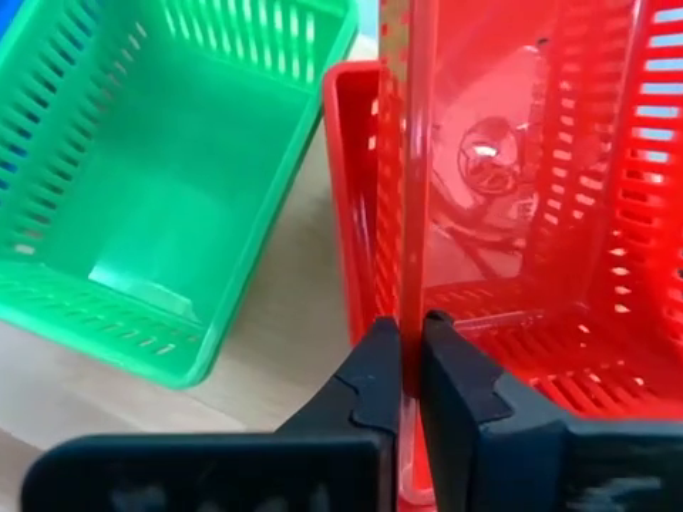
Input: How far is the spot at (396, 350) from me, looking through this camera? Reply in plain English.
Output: The estimated depth of the spot at (396, 350) from the camera is 0.08 meters.
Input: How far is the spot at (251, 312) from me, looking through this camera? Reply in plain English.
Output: The estimated depth of the spot at (251, 312) from the camera is 0.36 meters.
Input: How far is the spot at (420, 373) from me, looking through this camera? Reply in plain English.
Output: The estimated depth of the spot at (420, 373) from the camera is 0.09 meters.
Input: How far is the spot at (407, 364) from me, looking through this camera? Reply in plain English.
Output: The estimated depth of the spot at (407, 364) from the camera is 0.09 meters.
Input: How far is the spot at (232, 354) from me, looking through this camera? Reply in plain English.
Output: The estimated depth of the spot at (232, 354) from the camera is 0.36 meters.
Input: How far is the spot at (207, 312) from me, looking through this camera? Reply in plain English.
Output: The estimated depth of the spot at (207, 312) from the camera is 0.35 meters.
